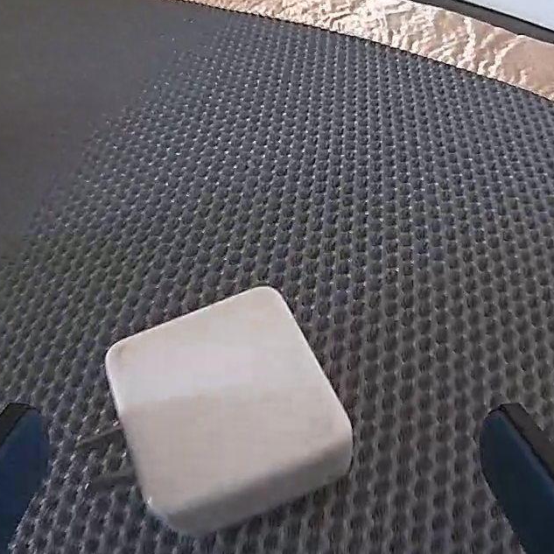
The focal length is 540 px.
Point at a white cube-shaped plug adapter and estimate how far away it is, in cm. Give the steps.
Pixel: (234, 424)
Edges: (128, 451), (324, 374)
Apparent span = sqrt((324 - 128)^2 + (451 - 374)^2) = 211 px
Real span: about 4.9 cm
Distance from the camera = focal length * real span / apparent span = 540 * 4.9 / 211 = 12.5 cm
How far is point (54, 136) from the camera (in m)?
0.243
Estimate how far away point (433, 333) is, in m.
0.157
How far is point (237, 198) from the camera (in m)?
0.202
